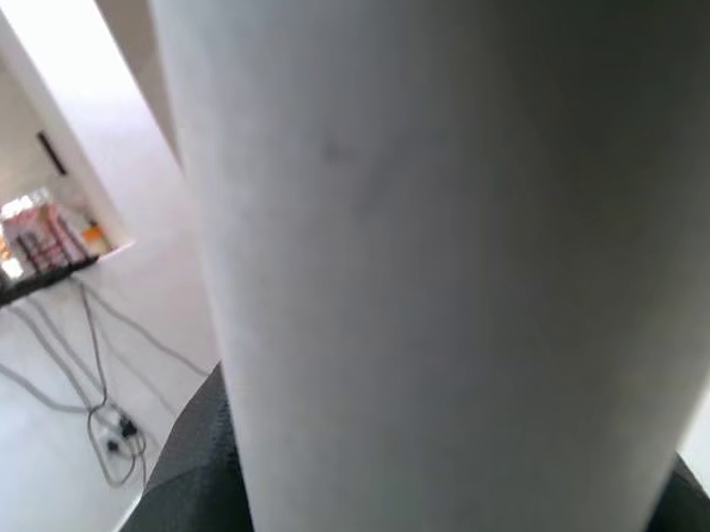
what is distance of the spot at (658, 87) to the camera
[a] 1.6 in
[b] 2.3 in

a

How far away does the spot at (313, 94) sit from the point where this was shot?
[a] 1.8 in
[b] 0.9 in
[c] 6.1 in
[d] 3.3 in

a

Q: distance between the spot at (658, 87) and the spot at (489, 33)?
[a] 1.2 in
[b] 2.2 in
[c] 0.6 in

c

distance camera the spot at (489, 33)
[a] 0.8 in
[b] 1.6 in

b

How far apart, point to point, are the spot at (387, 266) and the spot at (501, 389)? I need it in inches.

0.7 in

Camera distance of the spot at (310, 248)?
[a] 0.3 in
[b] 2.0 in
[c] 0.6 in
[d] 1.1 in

b

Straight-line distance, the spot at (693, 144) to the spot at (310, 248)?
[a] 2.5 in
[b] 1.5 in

b

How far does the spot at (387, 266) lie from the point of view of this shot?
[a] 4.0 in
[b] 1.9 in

b

